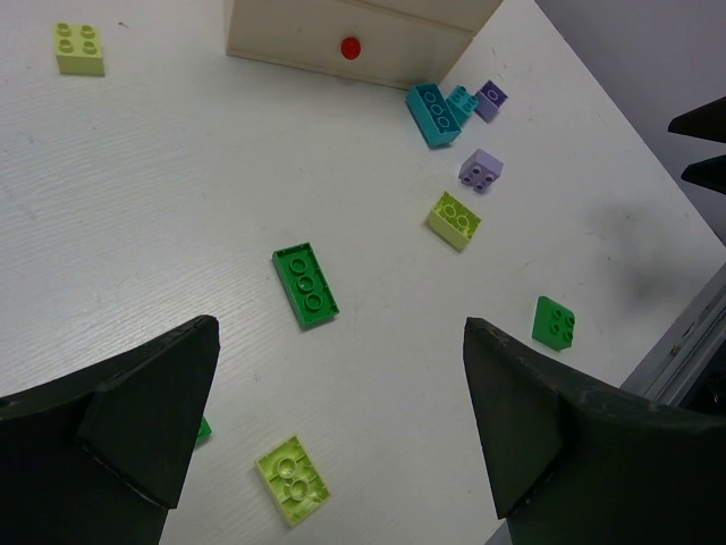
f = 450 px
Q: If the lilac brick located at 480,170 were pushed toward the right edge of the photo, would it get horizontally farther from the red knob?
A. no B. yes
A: B. yes
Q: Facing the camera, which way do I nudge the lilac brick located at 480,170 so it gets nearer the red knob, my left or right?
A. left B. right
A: B. right
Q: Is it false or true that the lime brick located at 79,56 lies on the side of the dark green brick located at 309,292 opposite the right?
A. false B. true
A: B. true
